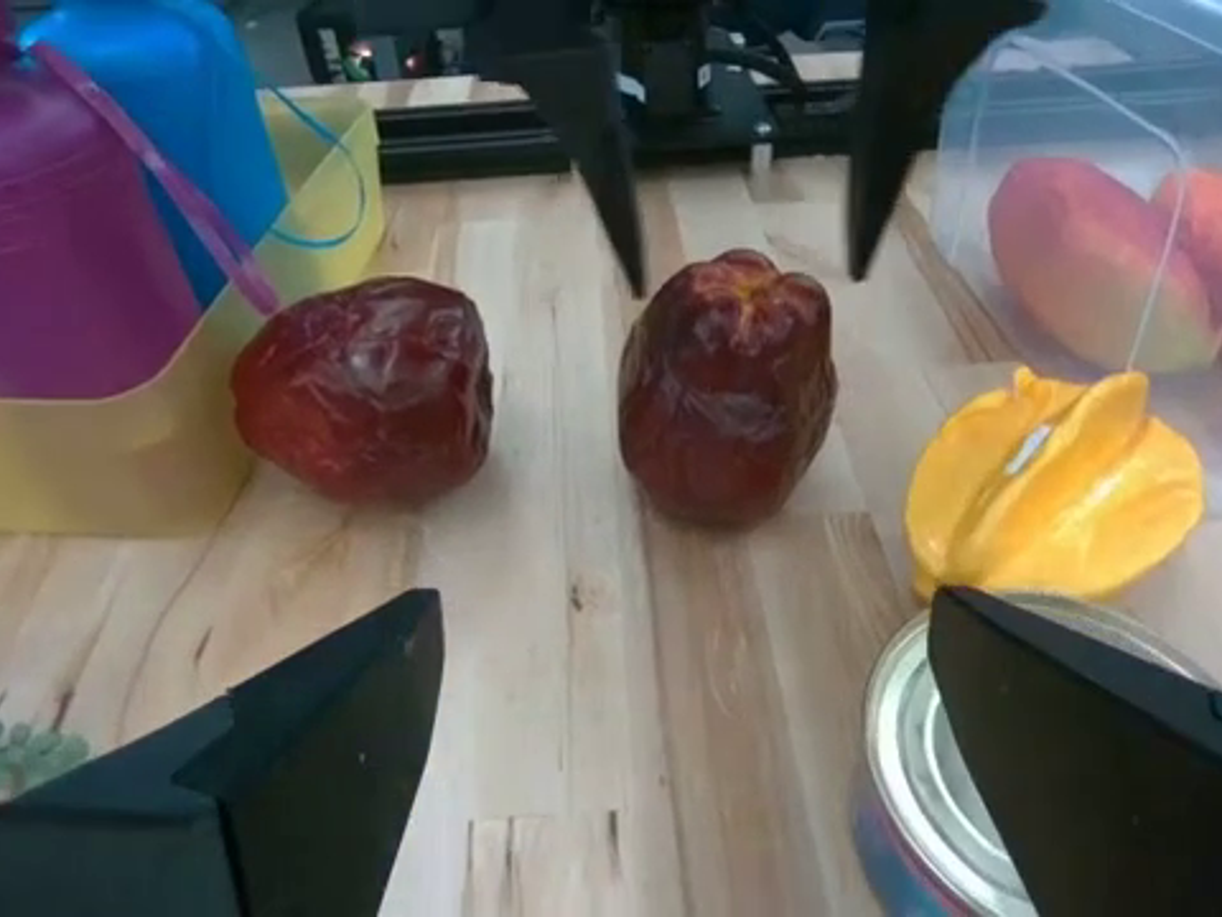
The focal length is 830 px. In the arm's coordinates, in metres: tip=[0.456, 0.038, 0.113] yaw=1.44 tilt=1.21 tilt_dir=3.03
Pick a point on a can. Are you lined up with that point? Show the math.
Can: pixel (935, 862)
Going straight down, the gripper lands: below the image
Error right in the image ≈ 0.044 m
Error up in the image ≈ 0.001 m
Image right, in the arm's axes = (cos(yaw), sin(yaw)) = (cos(1.44), sin(1.44)) = (0.130, 0.991)
Image up, in the arm's axes = (-sin(yaw), cos(yaw)) = (-0.991, 0.130)
Move = error right × image right + error up × image up = 0.044 × (0.130, 0.991) + 0.001 × (-0.991, 0.130) = (0.005, 0.044) m
Target = tip + move = (0.456, 0.038) + (0.005, 0.044) = (0.461, 0.082) m
Distance to move = √(0.005² + 0.044²) = 0.044 m
Lined up (within 0.02 m)? 0.044 ≥ 0.02, so no
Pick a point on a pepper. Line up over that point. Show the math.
Pepper: pixel (1055, 505)
Going straight down, the gripper lands: below the image
Error right in the image ≈ 0.102 m
Error up in the image ≈ 0.092 m
Image right, in the arm's axes = (cos(yaw), sin(yaw)) = (cos(1.44), sin(1.44)) = (0.130, 0.991)
Image up, in the arm's axes = (-sin(yaw), cos(yaw)) = (-0.991, 0.130)
Move = error right × image right + error up × image up = 0.102 × (0.130, 0.991) + 0.092 × (-0.991, 0.130) = (-0.078, 0.113) m
Target = tip + move = (0.456, 0.038) + (-0.078, 0.113) = (0.378, 0.151) m
Distance to move = √((-0.078)² + 0.113²) = 0.137 m
Lined up already (within 0.02 m)? 0.137 ≥ 0.02, so no
